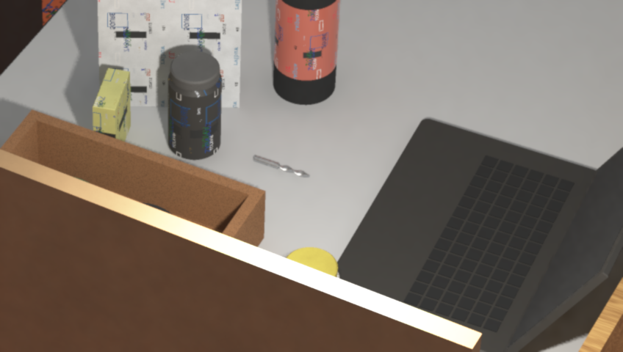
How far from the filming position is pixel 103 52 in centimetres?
334.1

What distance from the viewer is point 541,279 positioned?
3.193 m

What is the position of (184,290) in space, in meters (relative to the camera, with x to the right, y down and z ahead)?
(-0.113, 0.103, 2.538)

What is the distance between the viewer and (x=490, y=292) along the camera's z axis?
10.431 feet

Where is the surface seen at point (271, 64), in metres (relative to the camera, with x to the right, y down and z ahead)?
(-0.049, -0.136, 3.465)

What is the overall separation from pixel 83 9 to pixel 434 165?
0.512 metres

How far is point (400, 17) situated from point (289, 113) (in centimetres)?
22.8

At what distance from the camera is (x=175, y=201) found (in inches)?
128.08

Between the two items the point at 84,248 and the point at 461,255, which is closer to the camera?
the point at 84,248

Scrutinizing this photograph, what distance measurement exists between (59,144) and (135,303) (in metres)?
0.725

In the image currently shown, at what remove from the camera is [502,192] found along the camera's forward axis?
3298mm

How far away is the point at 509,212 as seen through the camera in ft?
10.742

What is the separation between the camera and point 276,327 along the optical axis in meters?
2.510

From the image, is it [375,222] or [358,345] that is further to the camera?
[375,222]

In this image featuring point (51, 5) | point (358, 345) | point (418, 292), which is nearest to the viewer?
point (358, 345)

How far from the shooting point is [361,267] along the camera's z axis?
3203mm

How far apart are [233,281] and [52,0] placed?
213.1 cm
